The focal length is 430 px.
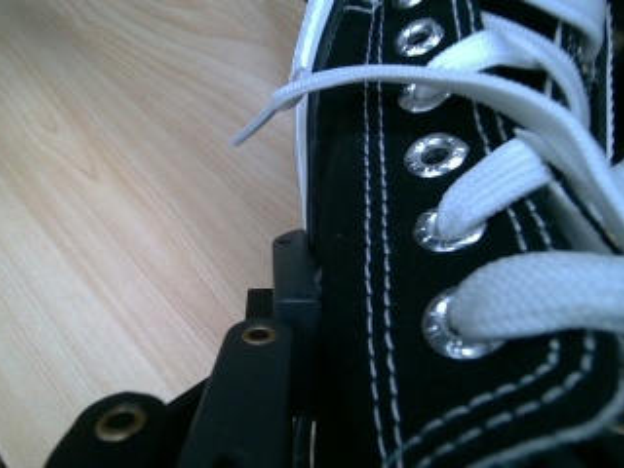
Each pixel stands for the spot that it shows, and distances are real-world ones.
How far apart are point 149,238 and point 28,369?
91 mm

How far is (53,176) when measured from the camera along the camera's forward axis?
9.68 inches

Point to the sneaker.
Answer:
[476,242]

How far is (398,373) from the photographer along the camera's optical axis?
64 millimetres

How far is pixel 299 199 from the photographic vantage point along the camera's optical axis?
9.03 inches

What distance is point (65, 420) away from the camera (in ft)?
0.657

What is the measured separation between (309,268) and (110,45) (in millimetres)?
265

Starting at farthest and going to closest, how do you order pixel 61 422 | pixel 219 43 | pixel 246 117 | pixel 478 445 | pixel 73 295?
pixel 219 43 → pixel 246 117 → pixel 73 295 → pixel 61 422 → pixel 478 445

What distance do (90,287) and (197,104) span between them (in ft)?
0.408

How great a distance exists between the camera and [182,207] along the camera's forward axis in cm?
23.3

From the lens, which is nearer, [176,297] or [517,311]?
[517,311]

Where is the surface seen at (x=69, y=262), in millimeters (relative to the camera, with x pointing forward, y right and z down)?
(227, -136, 16)

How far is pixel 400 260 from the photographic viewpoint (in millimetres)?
75

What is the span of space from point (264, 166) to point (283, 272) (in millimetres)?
154

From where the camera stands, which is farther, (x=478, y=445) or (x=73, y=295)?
(x=73, y=295)

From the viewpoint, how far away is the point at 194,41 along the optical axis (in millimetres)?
271

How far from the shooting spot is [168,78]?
0.263m

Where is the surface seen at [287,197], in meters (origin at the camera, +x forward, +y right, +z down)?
(0.231, -0.014, -0.020)
